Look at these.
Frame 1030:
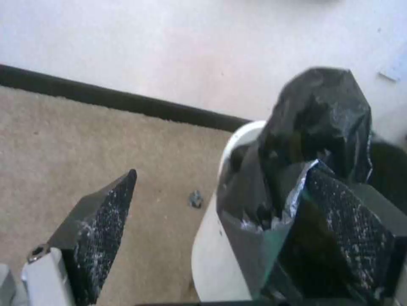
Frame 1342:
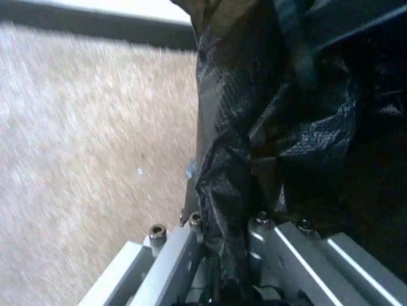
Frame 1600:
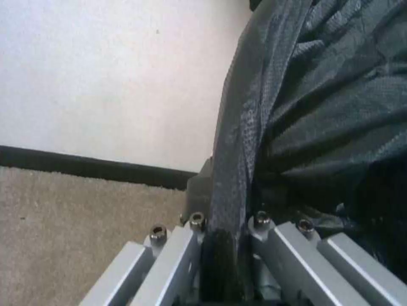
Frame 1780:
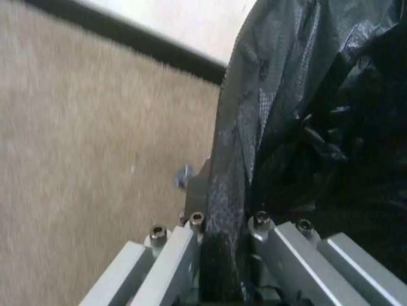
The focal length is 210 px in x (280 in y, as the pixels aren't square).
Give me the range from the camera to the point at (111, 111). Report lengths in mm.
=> 427 mm.
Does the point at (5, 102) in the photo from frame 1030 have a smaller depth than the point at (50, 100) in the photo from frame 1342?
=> Nope.
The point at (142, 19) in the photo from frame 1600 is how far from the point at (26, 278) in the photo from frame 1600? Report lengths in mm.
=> 446 mm.
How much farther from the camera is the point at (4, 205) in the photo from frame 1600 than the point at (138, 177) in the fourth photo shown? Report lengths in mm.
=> 78 mm.
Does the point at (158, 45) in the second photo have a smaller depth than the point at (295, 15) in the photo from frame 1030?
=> Yep.
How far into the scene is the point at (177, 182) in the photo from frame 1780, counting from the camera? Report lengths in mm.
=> 424 mm.
